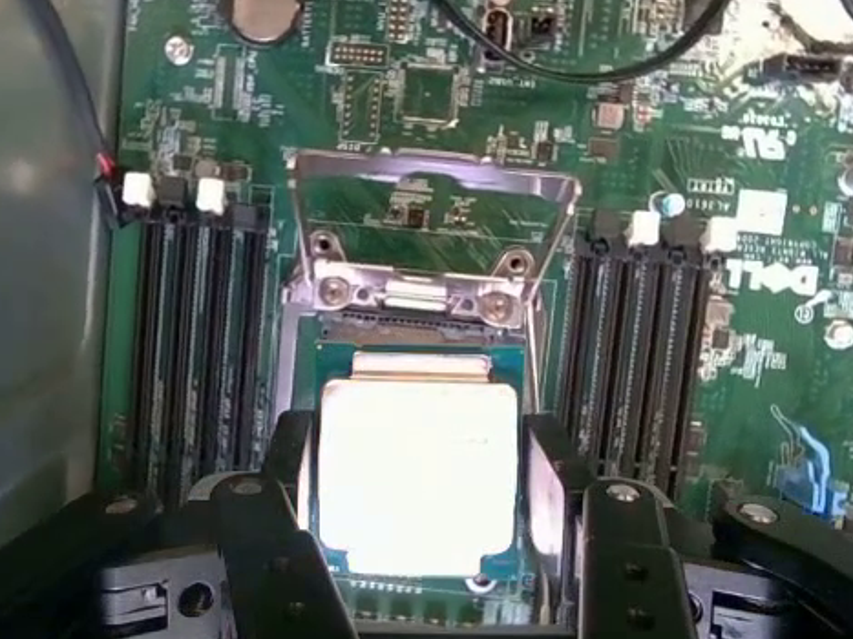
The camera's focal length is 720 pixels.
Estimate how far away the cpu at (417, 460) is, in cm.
14.1
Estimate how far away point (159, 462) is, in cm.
21.8
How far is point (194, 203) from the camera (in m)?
0.201
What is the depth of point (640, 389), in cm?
20.6
